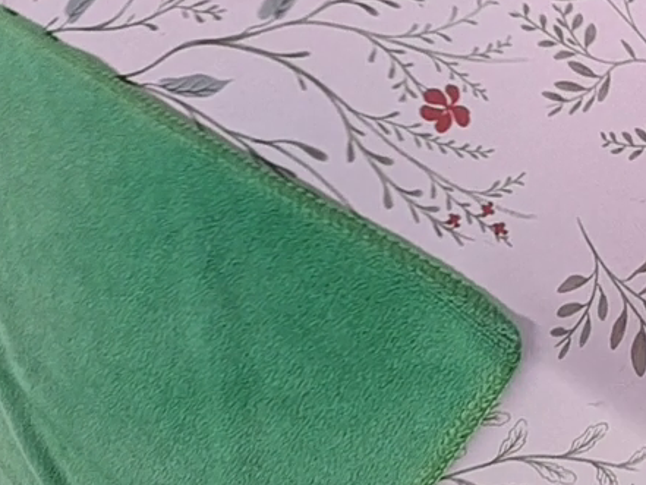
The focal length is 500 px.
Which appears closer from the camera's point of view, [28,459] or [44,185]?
[44,185]

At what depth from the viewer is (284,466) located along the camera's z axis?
0.163 metres

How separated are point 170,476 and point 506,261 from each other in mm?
153

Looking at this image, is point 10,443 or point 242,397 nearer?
point 242,397

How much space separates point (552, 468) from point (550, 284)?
6.0cm

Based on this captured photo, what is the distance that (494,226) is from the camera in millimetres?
136

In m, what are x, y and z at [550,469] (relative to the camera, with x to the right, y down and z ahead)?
(0.070, 0.072, 0.134)

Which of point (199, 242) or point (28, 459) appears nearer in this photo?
point (199, 242)

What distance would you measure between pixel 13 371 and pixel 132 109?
0.142 meters

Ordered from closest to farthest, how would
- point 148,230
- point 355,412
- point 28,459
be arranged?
point 355,412 → point 148,230 → point 28,459

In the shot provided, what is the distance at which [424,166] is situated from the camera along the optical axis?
142mm

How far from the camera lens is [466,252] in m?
0.140

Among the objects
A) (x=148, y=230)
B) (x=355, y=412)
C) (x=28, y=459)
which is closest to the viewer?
(x=355, y=412)

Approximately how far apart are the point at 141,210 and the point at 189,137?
3.3cm

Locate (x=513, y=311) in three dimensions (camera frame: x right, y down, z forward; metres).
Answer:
(0.055, 0.020, 0.136)

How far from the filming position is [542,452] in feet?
0.442

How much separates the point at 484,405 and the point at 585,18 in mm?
121

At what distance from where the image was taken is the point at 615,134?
12.3 centimetres

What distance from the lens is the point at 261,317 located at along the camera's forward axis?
161mm

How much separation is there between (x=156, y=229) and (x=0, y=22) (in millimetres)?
154

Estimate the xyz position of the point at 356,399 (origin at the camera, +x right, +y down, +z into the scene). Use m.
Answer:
(0.010, 0.049, 0.152)

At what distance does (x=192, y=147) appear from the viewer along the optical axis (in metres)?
0.166

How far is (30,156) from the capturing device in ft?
0.644
